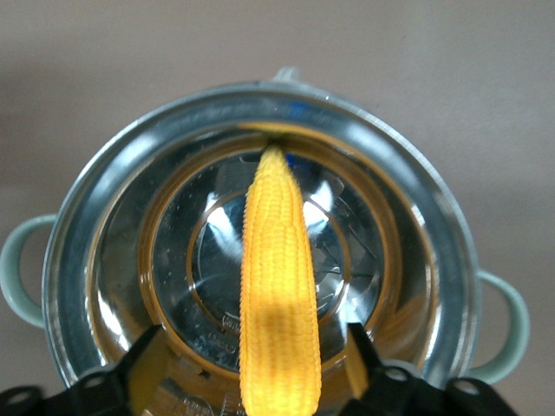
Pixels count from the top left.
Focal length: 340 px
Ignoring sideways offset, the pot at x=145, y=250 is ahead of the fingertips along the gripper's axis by 0.077 meters.
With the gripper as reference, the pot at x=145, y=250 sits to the left.
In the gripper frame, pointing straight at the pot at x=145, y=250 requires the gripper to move up.
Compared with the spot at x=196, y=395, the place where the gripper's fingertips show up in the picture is higher.
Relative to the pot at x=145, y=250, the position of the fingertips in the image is lower.
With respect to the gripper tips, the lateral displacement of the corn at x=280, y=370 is 0.011 meters right.
